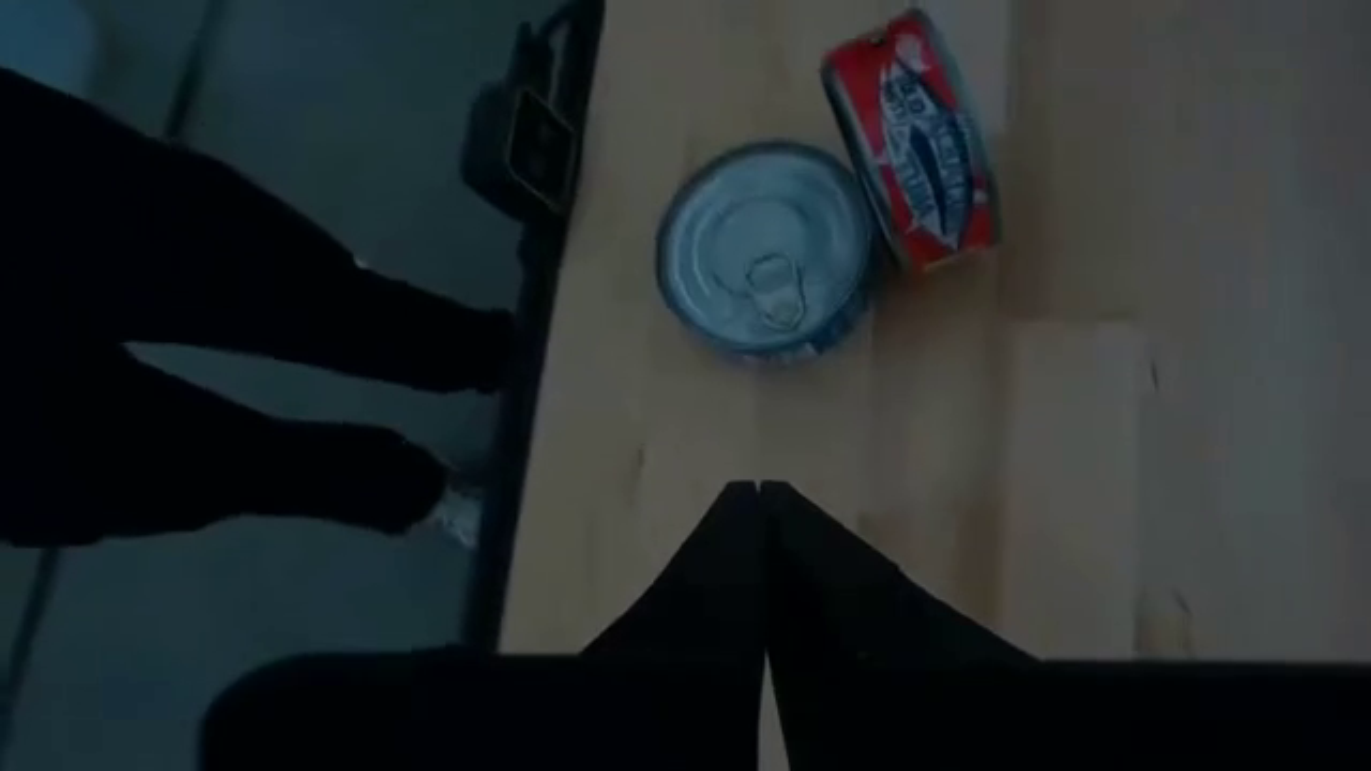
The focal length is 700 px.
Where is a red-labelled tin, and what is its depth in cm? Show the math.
Pixel: (892, 78)
Endpoints: (856, 165), (974, 119)
Apparent size = √((974 - 856)² + (165 - 119)²) = 127 px
Real size ≈ 3.5 cm
Depth = focal length · real size / apparent size = 700 · 3.5 / 127 = 19.3 cm
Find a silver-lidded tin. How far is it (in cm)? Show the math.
Pixel: (763, 236)
Endpoints: (765, 142), (765, 360)
Apparent size = 360 - 142 = 218 px
Real size ≈ 8.7 cm
Depth = focal length · real size / apparent size = 700 · 8.7 / 218 = 27.9 cm
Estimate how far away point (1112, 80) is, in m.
0.266
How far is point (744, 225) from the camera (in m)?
0.272
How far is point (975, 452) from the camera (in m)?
0.253
